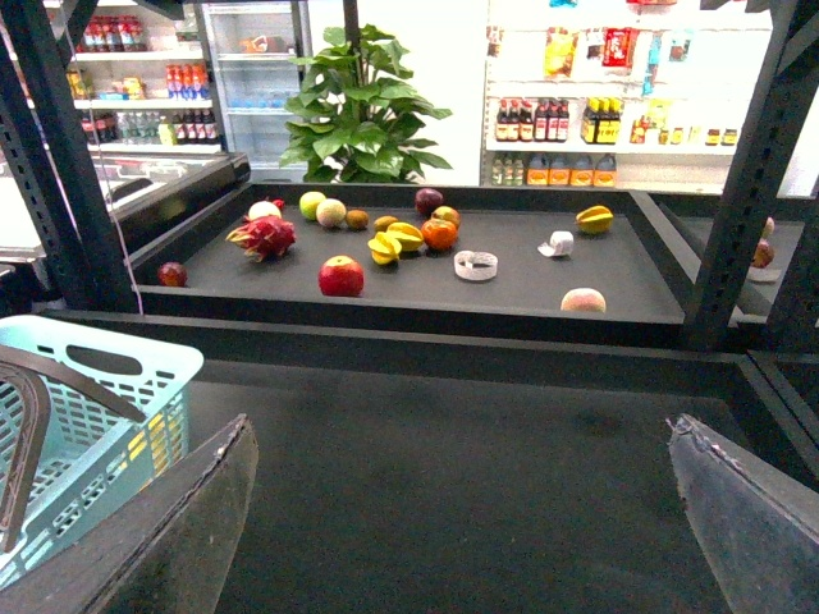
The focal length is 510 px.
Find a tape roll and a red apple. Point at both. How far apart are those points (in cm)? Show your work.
Tape roll: at (474, 265), depth ≈ 115.6 cm
Red apple: at (339, 274), depth ≈ 103.5 cm
Offset in the image plane ≈ 28.9 cm
Depth offset = 115.6 - 103.5 = 12.1 cm
Straight-line distance = √(offset in the image plane² + depth offset²) = √(28.9² + 12.1²) = 31.3 cm
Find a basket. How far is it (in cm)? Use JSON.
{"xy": [100, 457], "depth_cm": 43.0}
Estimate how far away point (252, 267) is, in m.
1.19
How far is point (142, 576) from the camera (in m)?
0.07
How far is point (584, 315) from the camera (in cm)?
86.0
